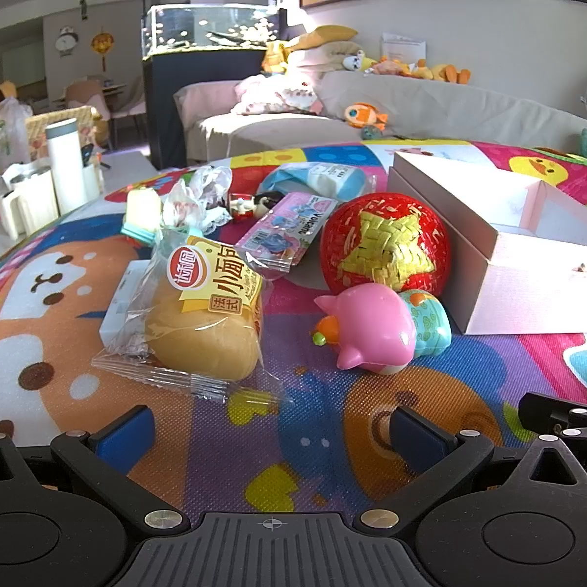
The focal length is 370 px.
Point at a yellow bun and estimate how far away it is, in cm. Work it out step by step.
Location: (200, 342)
Opposite edges: (147, 316), (259, 355)
Apparent size = sqrt((259 - 147)^2 + (355 - 316)^2) = 119 px
True size ≈ 5.1 cm
Depth = focal length * true size / apparent size = 370 * 5.1 / 119 = 15.9 cm
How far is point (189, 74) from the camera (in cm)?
181.5
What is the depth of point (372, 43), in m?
1.471
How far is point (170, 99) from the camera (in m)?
1.881
